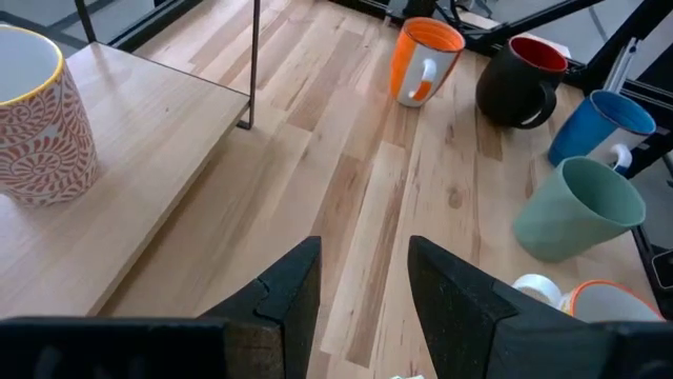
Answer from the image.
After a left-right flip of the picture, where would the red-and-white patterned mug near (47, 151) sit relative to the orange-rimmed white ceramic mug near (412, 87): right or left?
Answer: right
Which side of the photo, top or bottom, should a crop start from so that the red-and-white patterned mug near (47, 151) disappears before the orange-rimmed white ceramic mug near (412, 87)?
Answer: bottom
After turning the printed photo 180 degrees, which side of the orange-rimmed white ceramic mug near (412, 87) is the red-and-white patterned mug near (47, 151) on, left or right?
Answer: right
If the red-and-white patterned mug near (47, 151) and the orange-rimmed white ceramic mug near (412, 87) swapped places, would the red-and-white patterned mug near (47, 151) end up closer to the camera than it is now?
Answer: no
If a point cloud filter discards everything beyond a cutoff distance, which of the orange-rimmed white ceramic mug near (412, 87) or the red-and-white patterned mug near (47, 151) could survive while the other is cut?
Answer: the red-and-white patterned mug
